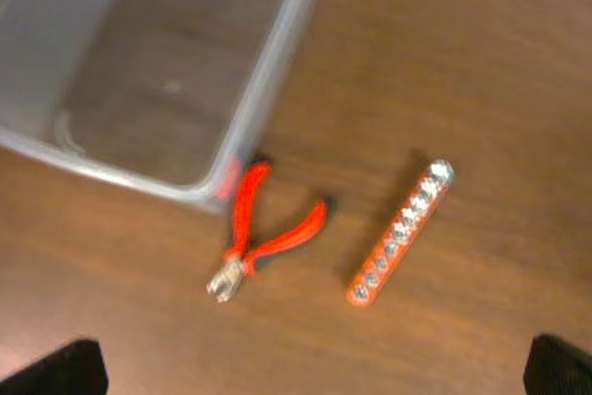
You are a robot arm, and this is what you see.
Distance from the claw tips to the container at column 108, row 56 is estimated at 36.5cm.
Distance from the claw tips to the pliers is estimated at 24.0cm.
